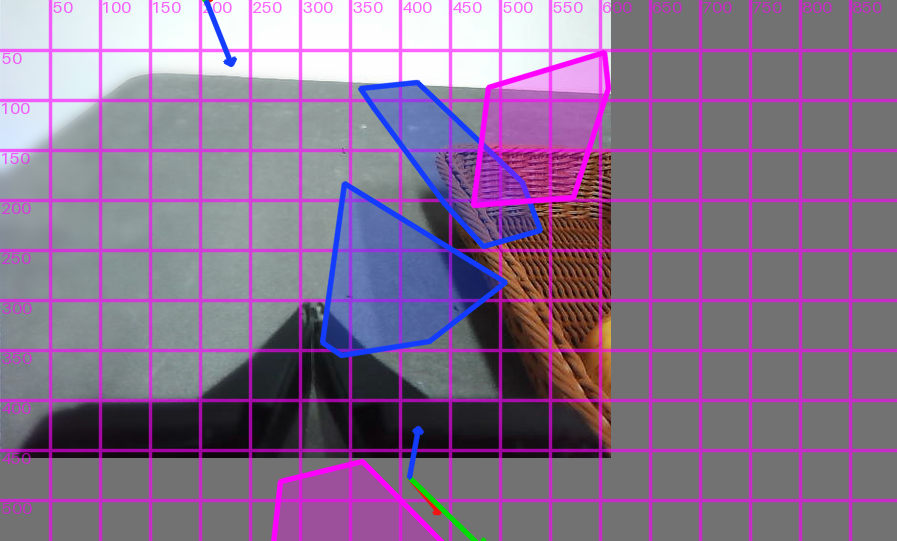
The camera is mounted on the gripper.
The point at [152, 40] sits 69 cm from the camera.
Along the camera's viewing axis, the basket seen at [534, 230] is 36 cm out.
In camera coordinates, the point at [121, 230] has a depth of 36 cm.
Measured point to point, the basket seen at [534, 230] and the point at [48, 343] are 36 cm apart.
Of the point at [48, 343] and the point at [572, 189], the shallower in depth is the point at [48, 343].
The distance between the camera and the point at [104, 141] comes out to 49 cm.
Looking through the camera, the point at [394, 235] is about 37 cm away.
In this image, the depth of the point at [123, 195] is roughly 40 cm.
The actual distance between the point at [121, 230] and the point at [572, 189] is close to 38 cm.
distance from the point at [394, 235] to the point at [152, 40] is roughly 54 cm
